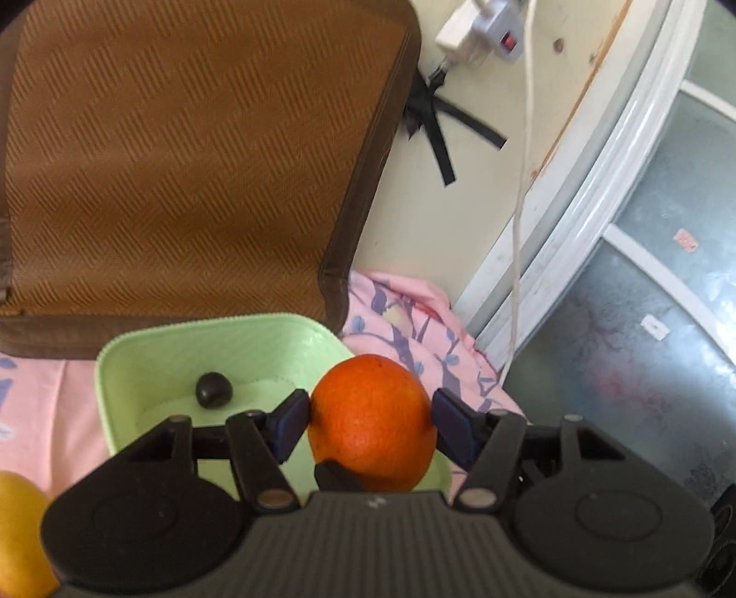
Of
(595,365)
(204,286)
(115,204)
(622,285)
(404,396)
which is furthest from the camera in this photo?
(595,365)

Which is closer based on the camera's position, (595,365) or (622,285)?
(622,285)

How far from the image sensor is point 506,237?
0.491 m

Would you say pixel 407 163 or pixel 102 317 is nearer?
pixel 102 317

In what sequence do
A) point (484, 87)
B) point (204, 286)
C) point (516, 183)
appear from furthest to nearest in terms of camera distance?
1. point (516, 183)
2. point (484, 87)
3. point (204, 286)

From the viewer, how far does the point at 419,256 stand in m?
0.448

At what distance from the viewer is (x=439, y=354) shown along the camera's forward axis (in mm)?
422

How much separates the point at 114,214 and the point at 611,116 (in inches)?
24.33

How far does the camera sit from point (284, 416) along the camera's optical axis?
0.110 metres

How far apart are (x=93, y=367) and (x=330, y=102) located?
27.7 centimetres

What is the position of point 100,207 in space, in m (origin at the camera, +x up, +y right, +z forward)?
(0.087, -0.221, 0.198)

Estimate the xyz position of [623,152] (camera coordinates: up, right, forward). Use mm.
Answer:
(227, 344, 342)

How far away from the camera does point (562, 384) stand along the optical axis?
43.6 centimetres

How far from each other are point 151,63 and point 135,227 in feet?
0.446

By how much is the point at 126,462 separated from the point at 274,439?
4.7cm

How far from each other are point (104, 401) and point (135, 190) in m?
0.174

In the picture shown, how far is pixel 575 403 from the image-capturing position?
416 mm

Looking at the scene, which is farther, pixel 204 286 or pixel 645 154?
pixel 645 154

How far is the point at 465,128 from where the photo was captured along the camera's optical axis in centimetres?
34.1

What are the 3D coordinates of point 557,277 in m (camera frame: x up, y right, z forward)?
(0.054, 0.255, 0.433)

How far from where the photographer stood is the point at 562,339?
0.439 meters

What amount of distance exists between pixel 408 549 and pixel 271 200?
282 millimetres

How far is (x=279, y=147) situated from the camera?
0.248m
